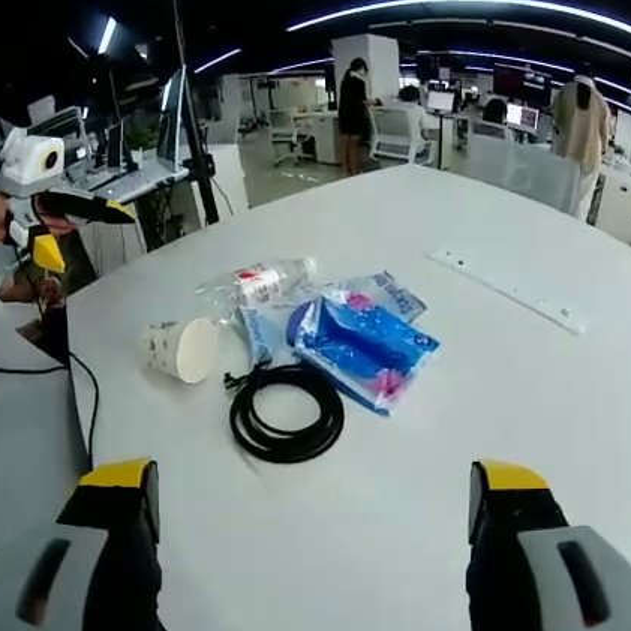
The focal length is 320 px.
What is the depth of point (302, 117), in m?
4.056
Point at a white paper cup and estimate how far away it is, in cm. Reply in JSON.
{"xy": [179, 348], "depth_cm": 30.5}
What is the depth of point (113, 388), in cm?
34.1
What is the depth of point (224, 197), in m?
2.049
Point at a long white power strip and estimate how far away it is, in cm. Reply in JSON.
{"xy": [519, 291], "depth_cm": 41.2}
